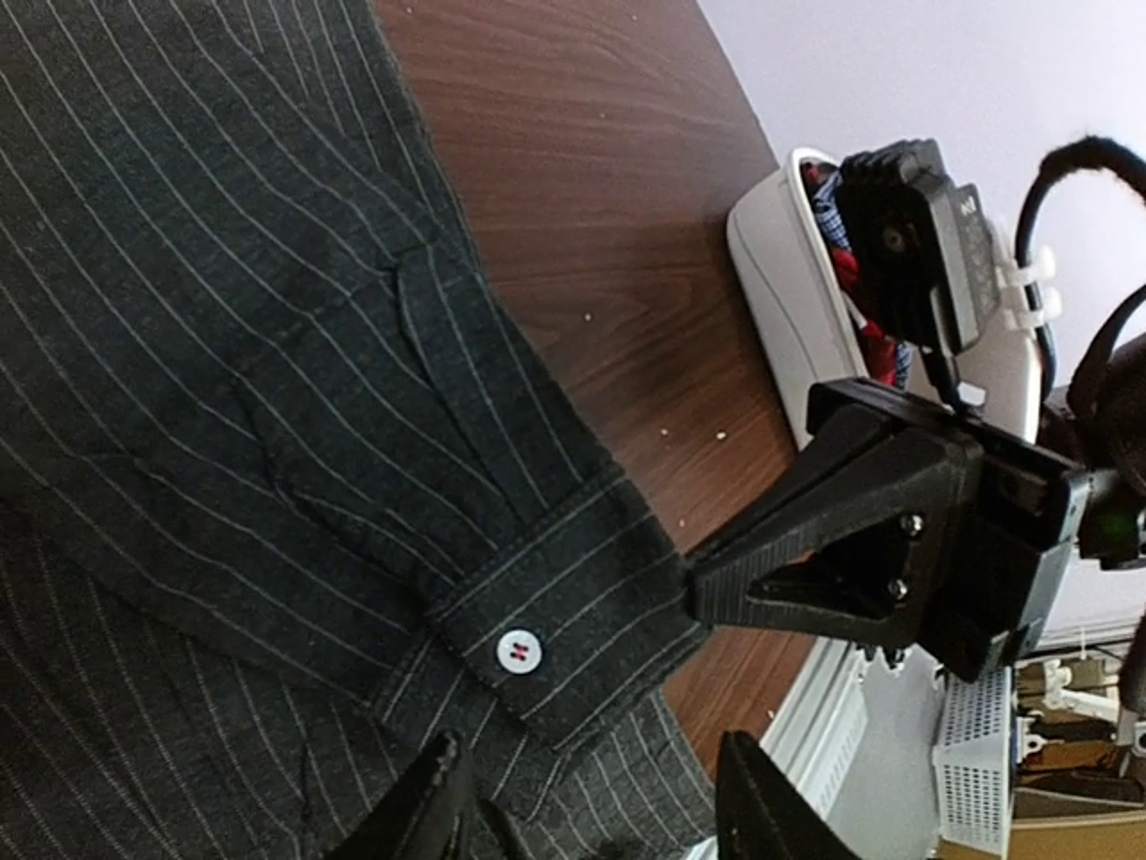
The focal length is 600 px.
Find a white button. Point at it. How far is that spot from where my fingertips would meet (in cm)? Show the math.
Where the fingertips would meet: pixel (594, 760), depth ≈ 9.3 cm
White button: pixel (518, 651), depth ≈ 14.7 cm
Forward = object depth - fingertip depth = 14.7 - 9.3 = 5.4 cm
Right of the fingertips ≈ -1.9 cm
Down from the fingertips ≈ -0.1 cm
Distance = √(forward² + right² + down²) = √(5.4² + (-1.9)² + (-0.1)²) = 5.7 cm
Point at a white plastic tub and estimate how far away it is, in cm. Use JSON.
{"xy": [788, 269], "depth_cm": 39.4}
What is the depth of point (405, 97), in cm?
21.7
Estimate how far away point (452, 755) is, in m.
0.082
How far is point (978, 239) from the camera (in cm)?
12.2
